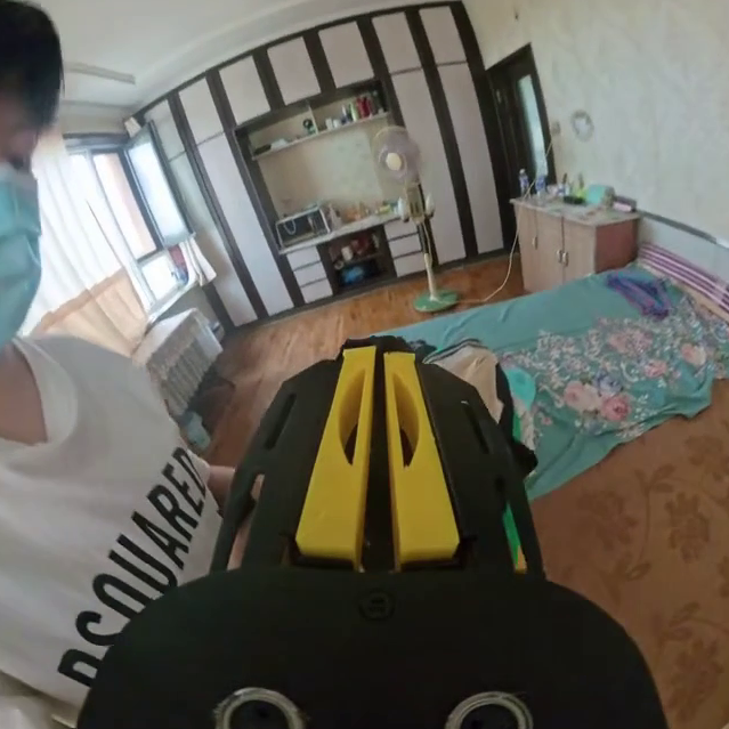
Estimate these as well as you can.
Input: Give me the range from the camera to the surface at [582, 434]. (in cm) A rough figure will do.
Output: That's 161 cm.
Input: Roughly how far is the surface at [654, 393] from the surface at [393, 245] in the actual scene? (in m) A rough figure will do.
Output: I get 5.66 m.
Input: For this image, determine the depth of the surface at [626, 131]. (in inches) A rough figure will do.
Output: Roughly 90 in from the viewpoint.
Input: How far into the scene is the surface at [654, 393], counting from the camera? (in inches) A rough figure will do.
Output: That's 61 in.
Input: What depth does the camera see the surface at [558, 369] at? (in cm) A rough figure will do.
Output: The camera is 206 cm from the surface at [558, 369].
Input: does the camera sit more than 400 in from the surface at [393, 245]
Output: nope
